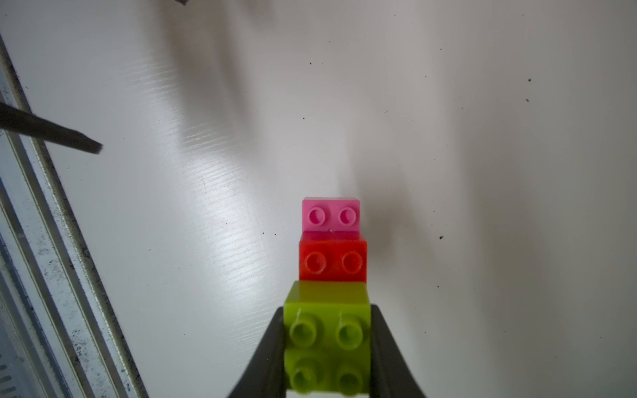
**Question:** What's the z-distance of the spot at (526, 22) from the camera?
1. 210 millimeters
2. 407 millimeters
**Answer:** 1

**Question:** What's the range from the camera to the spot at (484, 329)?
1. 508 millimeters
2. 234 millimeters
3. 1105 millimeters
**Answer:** 2

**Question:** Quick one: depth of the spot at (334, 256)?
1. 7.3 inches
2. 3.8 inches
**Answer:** 2

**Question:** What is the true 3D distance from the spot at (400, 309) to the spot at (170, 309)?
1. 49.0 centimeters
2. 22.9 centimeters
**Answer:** 2

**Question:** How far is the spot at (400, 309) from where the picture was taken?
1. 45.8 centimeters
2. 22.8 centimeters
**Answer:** 2

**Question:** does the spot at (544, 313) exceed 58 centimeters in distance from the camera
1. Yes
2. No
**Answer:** 2

